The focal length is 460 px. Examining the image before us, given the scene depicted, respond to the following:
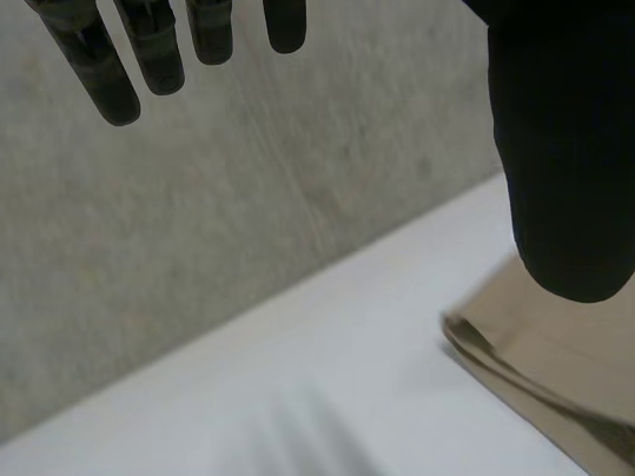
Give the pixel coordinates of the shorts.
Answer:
(583, 377)

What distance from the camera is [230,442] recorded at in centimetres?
43.5

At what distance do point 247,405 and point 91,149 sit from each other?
1.265 feet

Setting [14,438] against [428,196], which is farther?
[428,196]

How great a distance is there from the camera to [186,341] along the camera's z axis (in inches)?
26.03

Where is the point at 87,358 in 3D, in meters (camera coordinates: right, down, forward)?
(-0.315, 0.166, 0.623)

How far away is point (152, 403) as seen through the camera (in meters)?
0.548

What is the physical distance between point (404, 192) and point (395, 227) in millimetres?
59

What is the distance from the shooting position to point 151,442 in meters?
0.475

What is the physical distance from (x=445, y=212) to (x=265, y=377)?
38.9cm

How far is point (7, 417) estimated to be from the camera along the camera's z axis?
0.600 m

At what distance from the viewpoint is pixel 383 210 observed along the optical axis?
737 millimetres

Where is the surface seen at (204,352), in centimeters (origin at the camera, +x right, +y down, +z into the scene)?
(-15.2, 15.5, 62.0)

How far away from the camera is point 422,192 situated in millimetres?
755

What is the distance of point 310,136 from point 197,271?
0.847ft

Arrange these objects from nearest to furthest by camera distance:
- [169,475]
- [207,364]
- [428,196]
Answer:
[169,475] < [207,364] < [428,196]

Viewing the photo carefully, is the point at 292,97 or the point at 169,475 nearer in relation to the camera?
the point at 169,475

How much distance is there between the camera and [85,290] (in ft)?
2.009
